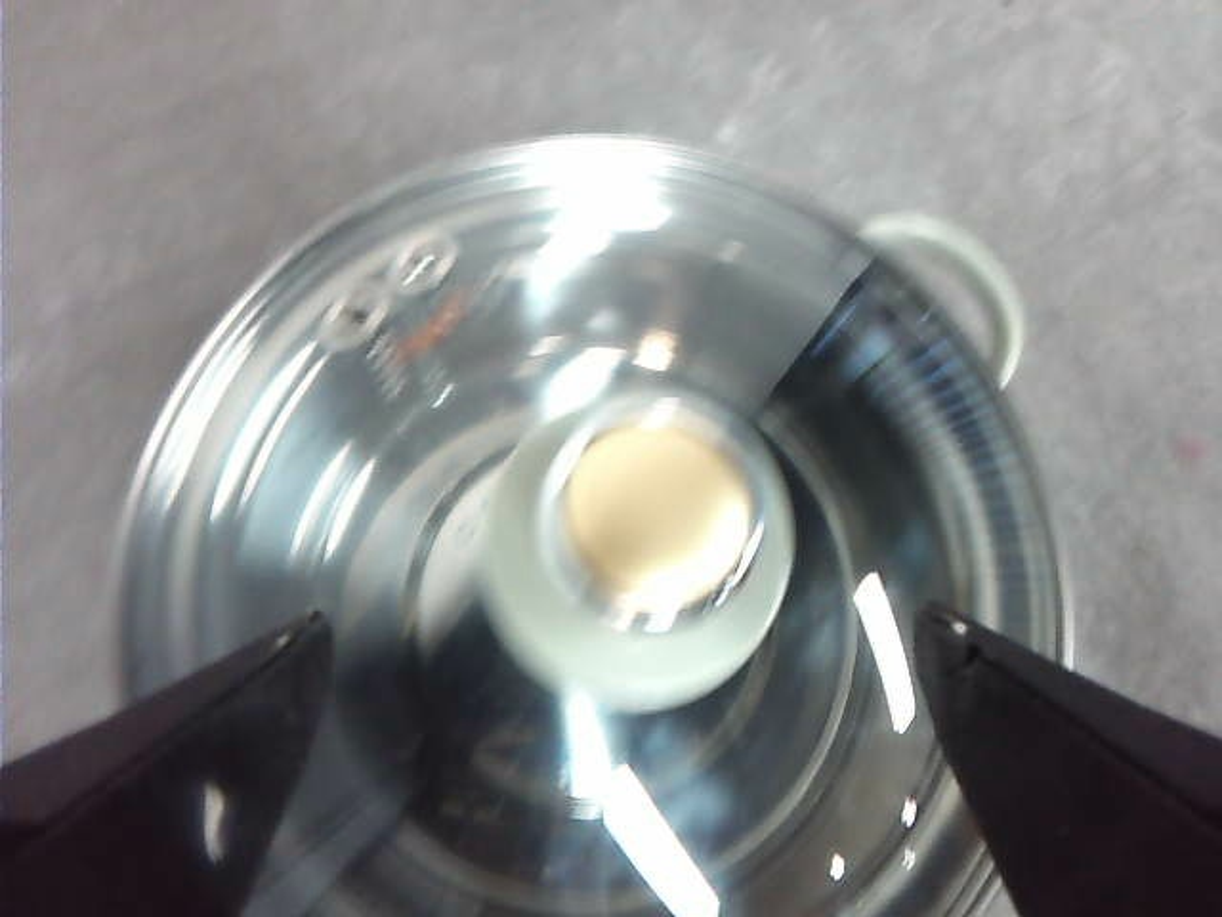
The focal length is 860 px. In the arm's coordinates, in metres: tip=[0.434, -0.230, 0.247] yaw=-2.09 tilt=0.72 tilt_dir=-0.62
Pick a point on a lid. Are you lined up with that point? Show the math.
Lid: pixel (617, 459)
Where the gripper would land, going straight down: (606, 675)
Offset right in the picture ≈ 0.002 m
Offset up in the picture ≈ 0.041 m
Picture right, in the arm's axes = (cos(yaw), sin(yaw)) = (cos(-2.09), sin(-2.09)) = (-0.496, -0.868)
Picture up, in the arm's axes = (-sin(yaw), cos(yaw)) = (0.868, -0.496)
Move = offset right × picture right + offset up × picture up = 0.002 × (-0.496, -0.868) + 0.041 × (0.868, -0.496) = (0.035, -0.022) m
Goal = tip + move = (0.434, -0.230) + (0.035, -0.022) = (0.469, -0.252) m
Distance to move = √(0.035² + (-0.022)²) = 0.041 m
Lined up (within 0.02 m)? 0.041 ≥ 0.02, so no
